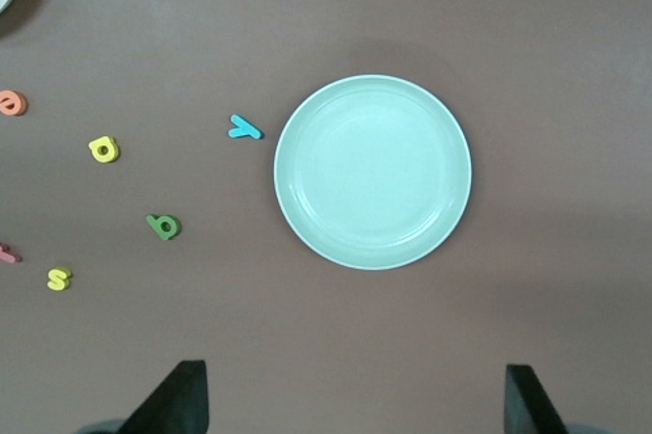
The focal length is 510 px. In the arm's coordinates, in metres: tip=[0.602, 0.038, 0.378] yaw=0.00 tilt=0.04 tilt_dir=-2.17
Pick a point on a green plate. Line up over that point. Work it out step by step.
Green plate: pixel (374, 171)
Where the gripper would land: (389, 193)
Error right in the image ≈ -0.015 m
Error up in the image ≈ 0.024 m
Image right, in the arm's axes = (cos(yaw), sin(yaw)) = (cos(0.00), sin(0.00)) = (1.000, 0.000)
Image up, in the arm's axes = (-sin(yaw), cos(yaw)) = (0.000, 1.000)
Move = error right × image right + error up × image up = -0.015 × (1.000, 0.000) + 0.024 × (0.000, 1.000) = (-0.015, 0.024) m
Goal = tip + move = (0.602, 0.038) + (-0.015, 0.024) = (0.587, 0.062) m
Distance to move = √((-0.015)² + 0.024²) = 0.028 m
Lined up before moving (within 0.02 m)? 0.028 ≥ 0.02, so no
